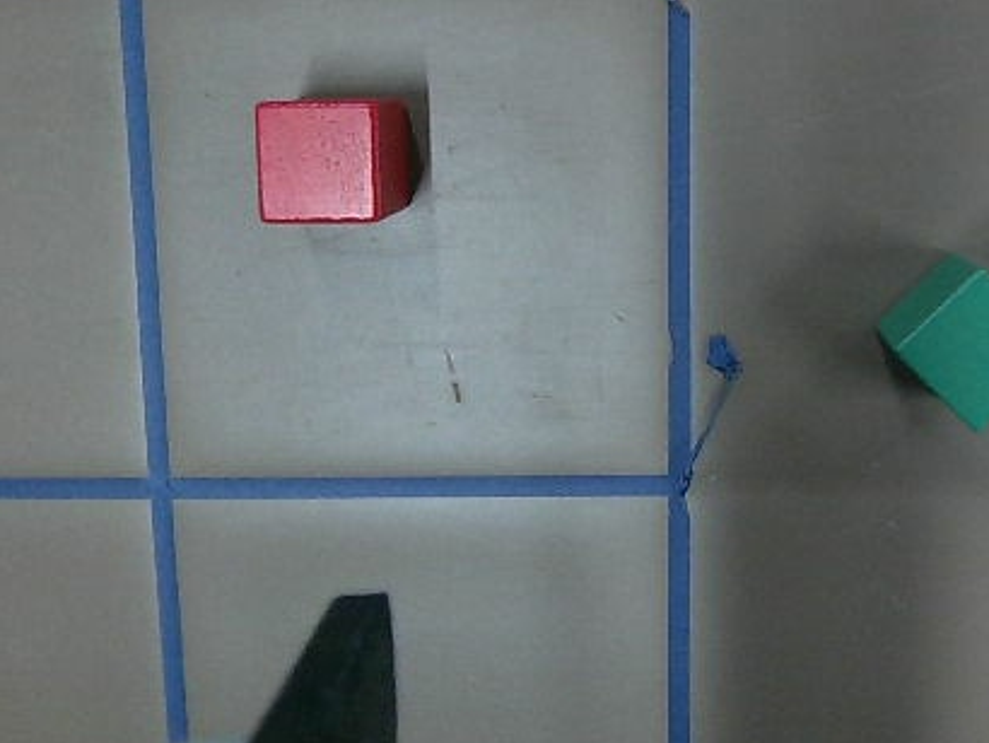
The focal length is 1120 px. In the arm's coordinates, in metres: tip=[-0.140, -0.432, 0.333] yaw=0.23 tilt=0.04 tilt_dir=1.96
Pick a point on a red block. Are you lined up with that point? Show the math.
Red block: at (336, 155)
Spot straight below the gripper: (694, 284)
Offset right in the image ≈ -0.142 m
Offset up in the image ≈ 0.062 m
Image right, in the arm's axes = (cos(yaw), sin(yaw)) = (cos(0.23), sin(0.23)) = (0.974, 0.228)
Image up, in the arm's axes = (-sin(yaw), cos(yaw)) = (-0.228, 0.974)
Move = offset right * image right + offset up * image up = -0.142 * (0.974, 0.228) + 0.062 * (-0.228, 0.974) = (-0.152, 0.028) m
New position = tip + move = (-0.140, -0.432) + (-0.152, 0.028) = (-0.292, -0.404) m
Distance to move = sqrt((-0.152)^2 + 0.028^2) = 0.155 m
Lined up (within 0.02 m)? 0.155 >= 0.02, so no
